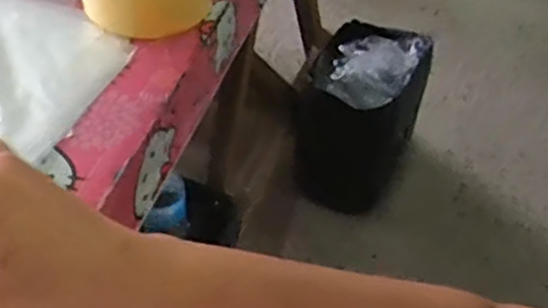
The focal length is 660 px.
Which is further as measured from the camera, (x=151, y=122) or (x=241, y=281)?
(x=151, y=122)

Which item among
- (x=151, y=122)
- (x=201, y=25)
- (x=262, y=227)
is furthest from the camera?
(x=262, y=227)

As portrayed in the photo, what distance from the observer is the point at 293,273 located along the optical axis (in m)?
0.329

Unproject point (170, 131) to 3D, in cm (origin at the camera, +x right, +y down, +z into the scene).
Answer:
(-9.3, -2.0, 60.1)

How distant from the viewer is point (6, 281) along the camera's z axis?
0.850ft

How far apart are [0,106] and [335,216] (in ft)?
3.284

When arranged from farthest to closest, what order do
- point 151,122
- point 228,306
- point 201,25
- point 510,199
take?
1. point 510,199
2. point 201,25
3. point 151,122
4. point 228,306

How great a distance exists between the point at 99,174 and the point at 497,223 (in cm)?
121.0

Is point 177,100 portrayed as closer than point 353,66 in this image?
Yes

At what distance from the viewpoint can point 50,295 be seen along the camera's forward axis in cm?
26.7

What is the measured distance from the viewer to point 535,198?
1550 millimetres

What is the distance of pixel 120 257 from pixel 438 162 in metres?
1.331

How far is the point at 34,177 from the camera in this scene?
273 mm

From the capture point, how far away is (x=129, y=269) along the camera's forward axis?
0.926 feet

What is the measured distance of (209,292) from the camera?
11.82 inches

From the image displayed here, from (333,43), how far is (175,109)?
827 mm

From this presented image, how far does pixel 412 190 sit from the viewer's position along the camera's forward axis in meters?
1.506

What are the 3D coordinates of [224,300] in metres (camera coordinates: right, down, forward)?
(-0.022, 0.067, 0.304)

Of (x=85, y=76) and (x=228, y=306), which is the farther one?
(x=85, y=76)

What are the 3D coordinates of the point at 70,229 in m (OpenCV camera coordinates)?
(-0.082, 0.030, 0.271)

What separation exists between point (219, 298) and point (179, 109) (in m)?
0.328

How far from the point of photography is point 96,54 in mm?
608

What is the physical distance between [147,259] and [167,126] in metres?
0.318
